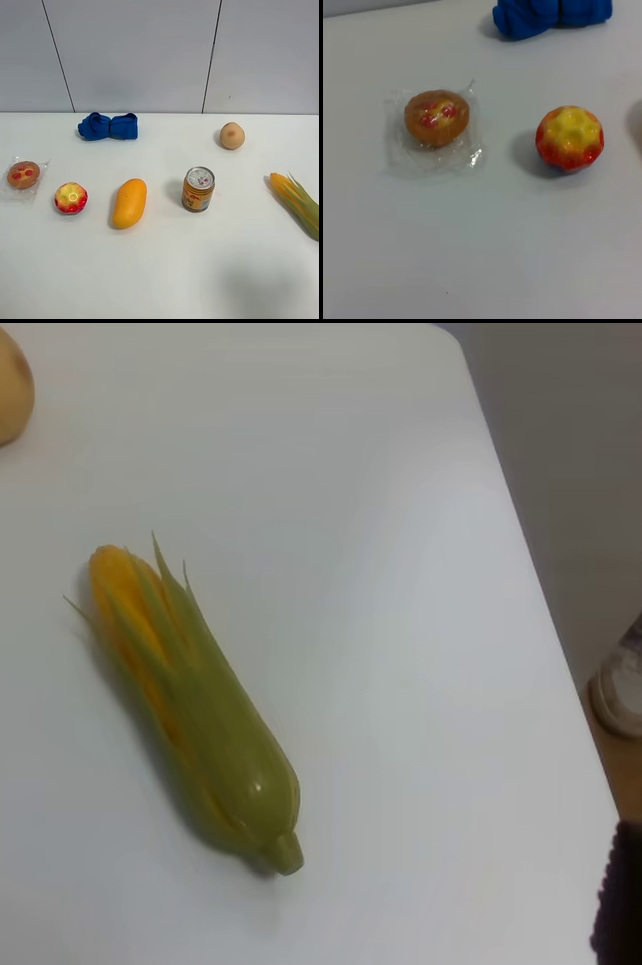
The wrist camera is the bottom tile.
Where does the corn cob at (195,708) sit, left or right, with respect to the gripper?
left
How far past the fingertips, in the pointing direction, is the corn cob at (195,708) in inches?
9.8
